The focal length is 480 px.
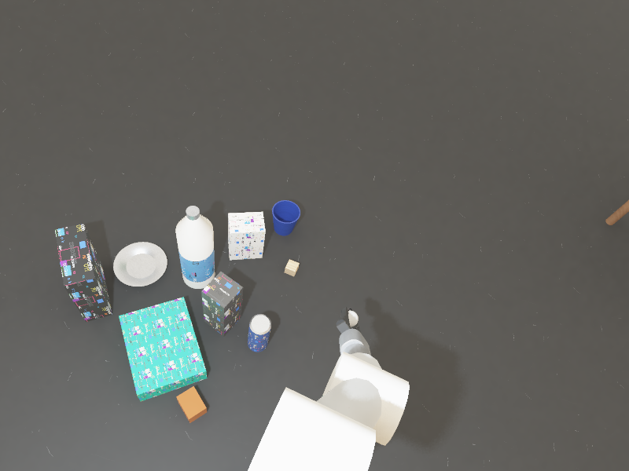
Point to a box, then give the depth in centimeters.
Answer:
(246, 235), 129.8 centimeters

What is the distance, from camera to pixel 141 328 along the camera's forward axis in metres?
1.191

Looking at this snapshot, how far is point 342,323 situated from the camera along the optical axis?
87.4 cm

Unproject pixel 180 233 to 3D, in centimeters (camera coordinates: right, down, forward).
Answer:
(-31.5, -0.5, 113.7)

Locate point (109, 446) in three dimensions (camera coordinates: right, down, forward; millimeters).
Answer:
(-464, 478, 1096)

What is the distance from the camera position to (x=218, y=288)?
3.755 feet

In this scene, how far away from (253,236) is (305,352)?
1.118 feet

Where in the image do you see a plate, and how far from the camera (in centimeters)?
(140, 264), 134.3 centimeters

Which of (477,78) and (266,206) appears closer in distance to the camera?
(266,206)

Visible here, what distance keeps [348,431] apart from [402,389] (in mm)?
213

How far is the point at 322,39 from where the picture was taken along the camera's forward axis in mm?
2024

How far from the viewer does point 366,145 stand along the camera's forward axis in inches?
68.15

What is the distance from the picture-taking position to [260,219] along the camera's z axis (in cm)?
131.5

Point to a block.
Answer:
[292,268]

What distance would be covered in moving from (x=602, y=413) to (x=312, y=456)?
1201 millimetres

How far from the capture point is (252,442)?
1146 millimetres

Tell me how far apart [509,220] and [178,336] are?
1135 mm

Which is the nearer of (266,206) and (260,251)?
(260,251)

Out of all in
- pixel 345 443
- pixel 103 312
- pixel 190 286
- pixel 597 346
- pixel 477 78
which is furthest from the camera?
pixel 477 78

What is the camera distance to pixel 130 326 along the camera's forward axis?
118.9 centimetres
